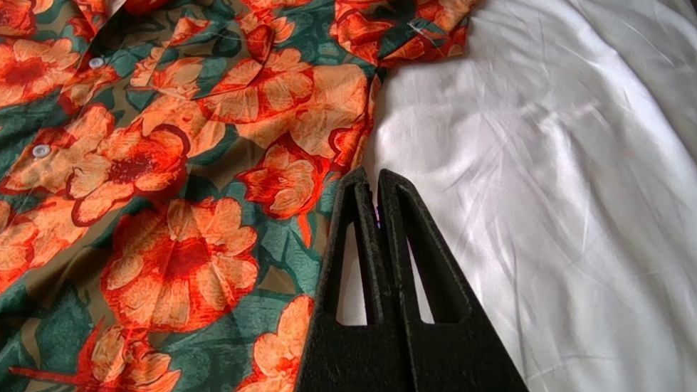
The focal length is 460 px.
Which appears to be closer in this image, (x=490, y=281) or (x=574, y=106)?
(x=490, y=281)

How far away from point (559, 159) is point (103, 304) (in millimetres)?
329

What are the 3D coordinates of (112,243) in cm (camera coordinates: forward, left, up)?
(30.6, 15.9, -3.2)

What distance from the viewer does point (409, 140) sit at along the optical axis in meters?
0.36

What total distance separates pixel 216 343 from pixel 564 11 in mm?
411

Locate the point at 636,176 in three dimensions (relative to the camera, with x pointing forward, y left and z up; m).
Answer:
(0.329, -0.205, 0.014)

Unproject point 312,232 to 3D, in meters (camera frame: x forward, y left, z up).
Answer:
(0.310, 0.024, -0.024)

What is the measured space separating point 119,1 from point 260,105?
0.708 ft

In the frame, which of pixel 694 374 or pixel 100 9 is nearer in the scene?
pixel 694 374

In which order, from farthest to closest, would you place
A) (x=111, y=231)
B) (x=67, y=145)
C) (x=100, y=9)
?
1. (x=100, y=9)
2. (x=67, y=145)
3. (x=111, y=231)

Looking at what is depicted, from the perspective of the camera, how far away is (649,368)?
0.848 ft

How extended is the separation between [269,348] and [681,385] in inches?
9.09

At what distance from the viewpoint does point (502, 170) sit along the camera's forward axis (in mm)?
338

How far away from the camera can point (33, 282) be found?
0.940ft

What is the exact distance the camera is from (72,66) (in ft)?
1.36

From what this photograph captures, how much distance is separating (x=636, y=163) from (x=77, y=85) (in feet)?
1.48

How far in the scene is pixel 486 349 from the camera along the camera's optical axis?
2.99 inches

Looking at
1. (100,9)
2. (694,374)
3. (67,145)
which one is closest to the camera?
(694,374)

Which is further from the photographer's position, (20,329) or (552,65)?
(552,65)

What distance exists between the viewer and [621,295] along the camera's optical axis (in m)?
0.28

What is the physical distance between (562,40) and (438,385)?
1.369 feet

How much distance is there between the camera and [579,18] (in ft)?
1.39

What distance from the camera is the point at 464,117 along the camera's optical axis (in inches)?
14.53
